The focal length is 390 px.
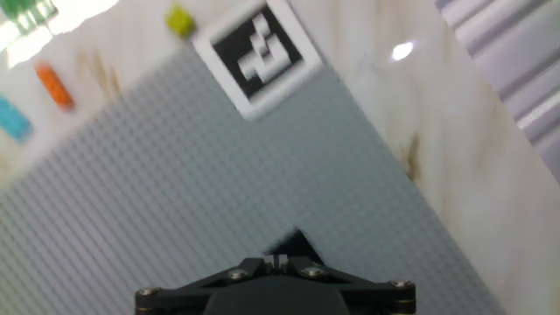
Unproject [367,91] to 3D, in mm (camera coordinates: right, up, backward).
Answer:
(62, 46, -288)

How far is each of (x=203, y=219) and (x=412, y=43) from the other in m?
0.200

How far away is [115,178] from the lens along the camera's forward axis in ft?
0.959

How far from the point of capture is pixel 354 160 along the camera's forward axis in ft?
0.953

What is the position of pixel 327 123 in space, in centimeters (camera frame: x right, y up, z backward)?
(3.3, 2.2, -28.9)

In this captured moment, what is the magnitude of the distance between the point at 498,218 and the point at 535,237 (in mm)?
32

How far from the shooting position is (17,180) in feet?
0.963

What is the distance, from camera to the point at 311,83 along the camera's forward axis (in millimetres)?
287

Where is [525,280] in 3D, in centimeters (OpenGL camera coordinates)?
(18.1, -9.4, -29.6)

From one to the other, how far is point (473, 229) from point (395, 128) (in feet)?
0.312

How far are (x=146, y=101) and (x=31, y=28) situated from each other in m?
0.099

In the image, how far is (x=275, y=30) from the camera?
28.3cm

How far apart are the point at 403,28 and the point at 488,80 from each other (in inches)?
2.89

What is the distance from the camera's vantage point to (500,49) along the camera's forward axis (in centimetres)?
28.9

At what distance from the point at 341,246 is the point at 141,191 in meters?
0.153

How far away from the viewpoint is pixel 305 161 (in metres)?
0.291

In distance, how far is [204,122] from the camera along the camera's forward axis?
28.9 cm

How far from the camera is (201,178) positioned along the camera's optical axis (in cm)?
29.1
